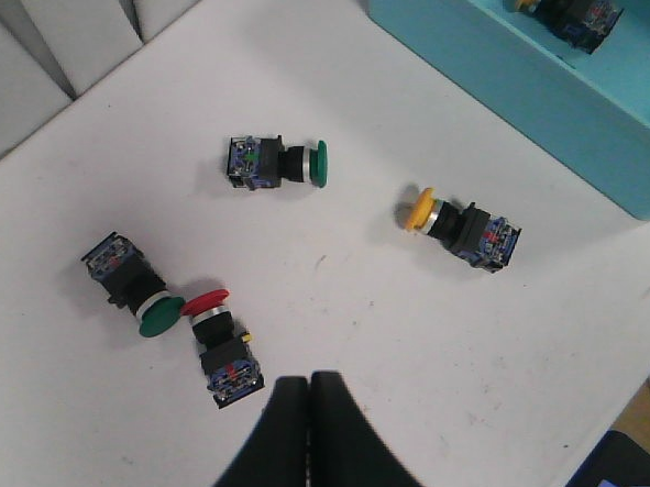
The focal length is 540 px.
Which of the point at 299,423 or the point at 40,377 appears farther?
the point at 40,377

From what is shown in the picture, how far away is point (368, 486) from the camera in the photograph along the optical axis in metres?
0.070

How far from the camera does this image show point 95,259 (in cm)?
40.2

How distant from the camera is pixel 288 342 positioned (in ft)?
1.352

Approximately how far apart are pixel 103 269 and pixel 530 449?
1.092 feet

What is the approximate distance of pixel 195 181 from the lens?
44.7 cm

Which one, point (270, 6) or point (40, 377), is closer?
point (40, 377)

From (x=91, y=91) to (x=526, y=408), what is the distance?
0.435 meters

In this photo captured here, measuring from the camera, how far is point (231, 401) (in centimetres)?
37.6

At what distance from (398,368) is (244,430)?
0.396 ft

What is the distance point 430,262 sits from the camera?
1.397 feet

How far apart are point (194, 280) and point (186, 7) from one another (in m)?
0.251

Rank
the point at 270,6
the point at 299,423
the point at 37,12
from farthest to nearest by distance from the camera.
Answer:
the point at 270,6
the point at 37,12
the point at 299,423

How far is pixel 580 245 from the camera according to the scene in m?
0.428

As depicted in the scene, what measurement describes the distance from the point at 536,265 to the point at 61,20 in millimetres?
393

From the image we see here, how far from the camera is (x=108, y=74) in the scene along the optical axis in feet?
1.548

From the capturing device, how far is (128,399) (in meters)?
0.405

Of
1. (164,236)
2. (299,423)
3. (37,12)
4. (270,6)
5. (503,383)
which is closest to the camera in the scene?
(299,423)

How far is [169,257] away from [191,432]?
132 mm

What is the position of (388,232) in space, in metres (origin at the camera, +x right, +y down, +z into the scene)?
(0.051, -0.009, 0.433)

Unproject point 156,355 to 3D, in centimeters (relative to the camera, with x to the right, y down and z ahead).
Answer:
(-12.7, 8.4, 41.2)

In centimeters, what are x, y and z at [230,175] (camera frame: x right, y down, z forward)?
(-7.4, -5.3, 42.0)

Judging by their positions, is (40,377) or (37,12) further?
(40,377)
